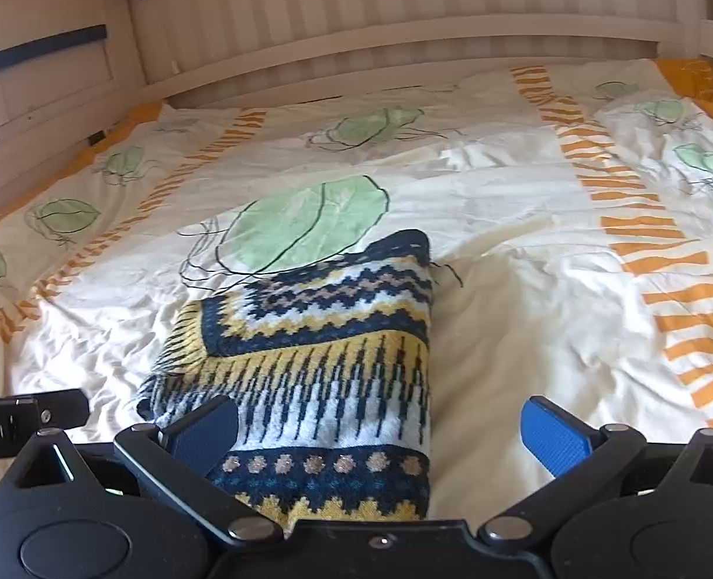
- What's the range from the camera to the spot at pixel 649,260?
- 33.9 cm from the camera.
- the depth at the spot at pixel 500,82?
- Depth: 101.4 cm.
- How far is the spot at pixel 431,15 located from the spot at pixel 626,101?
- Straight line: 65.6 cm.
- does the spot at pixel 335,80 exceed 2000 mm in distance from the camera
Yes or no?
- no
